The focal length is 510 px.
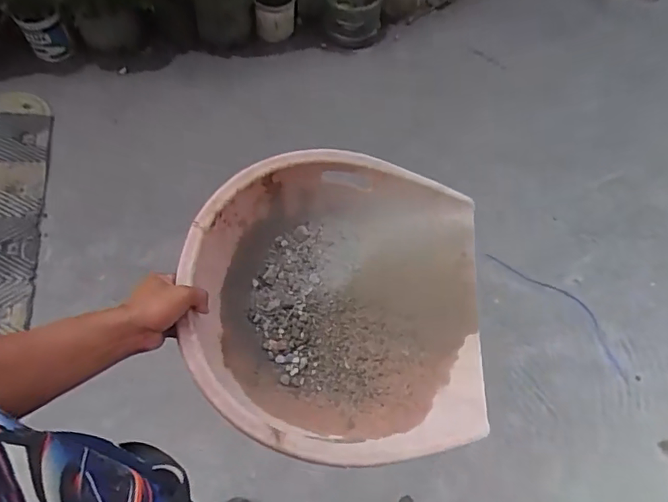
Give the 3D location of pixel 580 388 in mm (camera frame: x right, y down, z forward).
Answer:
(742, 414, 1533)

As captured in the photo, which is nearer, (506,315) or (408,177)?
(408,177)

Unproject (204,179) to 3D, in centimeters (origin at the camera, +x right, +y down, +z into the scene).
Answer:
(-49.5, -27.1, 194.5)

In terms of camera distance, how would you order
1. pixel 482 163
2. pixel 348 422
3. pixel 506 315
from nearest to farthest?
pixel 348 422, pixel 506 315, pixel 482 163

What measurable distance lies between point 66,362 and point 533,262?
160.4 cm

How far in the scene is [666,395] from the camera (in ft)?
5.025

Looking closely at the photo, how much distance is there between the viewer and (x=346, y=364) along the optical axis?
2.463ft

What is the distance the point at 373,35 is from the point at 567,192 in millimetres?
1050

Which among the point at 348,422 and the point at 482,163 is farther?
the point at 482,163

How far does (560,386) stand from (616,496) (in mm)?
310

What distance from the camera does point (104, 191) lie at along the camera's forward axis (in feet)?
6.111

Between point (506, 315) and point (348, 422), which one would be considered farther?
point (506, 315)

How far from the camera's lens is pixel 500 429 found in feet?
4.776

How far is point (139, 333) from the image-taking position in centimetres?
57.6

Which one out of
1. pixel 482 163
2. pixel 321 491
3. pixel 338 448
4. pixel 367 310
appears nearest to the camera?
pixel 338 448

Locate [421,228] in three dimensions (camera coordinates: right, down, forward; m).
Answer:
(0.140, -0.035, 0.816)

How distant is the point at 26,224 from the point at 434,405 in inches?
61.86

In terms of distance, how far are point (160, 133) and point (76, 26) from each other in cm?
53.8

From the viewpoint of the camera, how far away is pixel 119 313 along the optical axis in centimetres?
56.5

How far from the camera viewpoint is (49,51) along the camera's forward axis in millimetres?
2109

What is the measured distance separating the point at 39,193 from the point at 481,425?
1.711 meters

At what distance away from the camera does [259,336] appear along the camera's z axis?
2.524ft

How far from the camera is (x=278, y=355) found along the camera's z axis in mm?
757
